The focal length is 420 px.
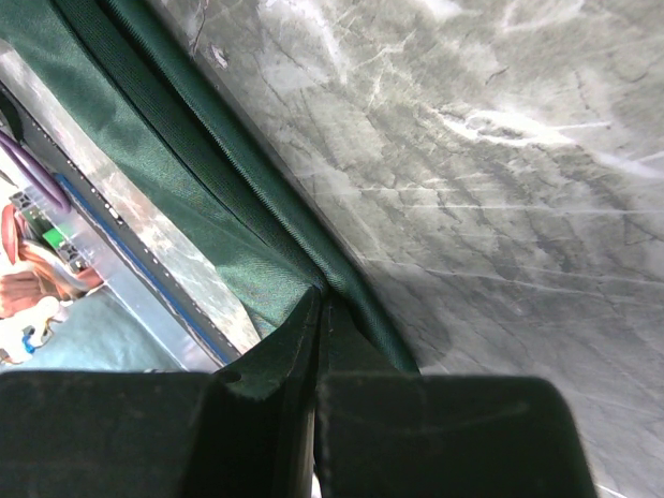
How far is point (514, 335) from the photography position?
101mm

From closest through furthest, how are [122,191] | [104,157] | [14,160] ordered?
[104,157], [122,191], [14,160]

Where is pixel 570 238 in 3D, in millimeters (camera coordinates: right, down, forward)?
(43, -2, 74)

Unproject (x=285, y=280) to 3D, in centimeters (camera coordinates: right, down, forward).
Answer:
(-1.6, 1.1, 14.9)

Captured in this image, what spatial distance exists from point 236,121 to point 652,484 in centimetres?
14.4

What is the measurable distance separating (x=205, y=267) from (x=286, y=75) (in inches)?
6.87

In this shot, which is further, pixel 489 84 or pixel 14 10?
pixel 14 10

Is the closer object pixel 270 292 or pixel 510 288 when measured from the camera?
pixel 510 288

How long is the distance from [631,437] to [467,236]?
0.201 feet

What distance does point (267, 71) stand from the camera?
10.1 cm

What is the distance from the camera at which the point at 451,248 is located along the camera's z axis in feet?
0.319

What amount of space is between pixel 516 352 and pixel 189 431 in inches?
3.69

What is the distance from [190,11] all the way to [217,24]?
10 mm

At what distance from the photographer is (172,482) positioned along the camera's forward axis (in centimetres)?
2.9

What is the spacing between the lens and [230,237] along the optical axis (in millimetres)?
154

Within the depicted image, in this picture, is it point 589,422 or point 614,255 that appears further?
point 589,422

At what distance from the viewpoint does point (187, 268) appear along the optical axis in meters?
0.287

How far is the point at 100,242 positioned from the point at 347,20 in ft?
1.508

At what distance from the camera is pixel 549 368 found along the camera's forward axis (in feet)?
0.328

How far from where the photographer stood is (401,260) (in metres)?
0.113

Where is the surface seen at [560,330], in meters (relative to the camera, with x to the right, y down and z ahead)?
(0.049, 0.017, 0.090)

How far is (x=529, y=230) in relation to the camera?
79mm

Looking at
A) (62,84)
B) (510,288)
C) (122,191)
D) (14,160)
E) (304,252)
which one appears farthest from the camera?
(14,160)
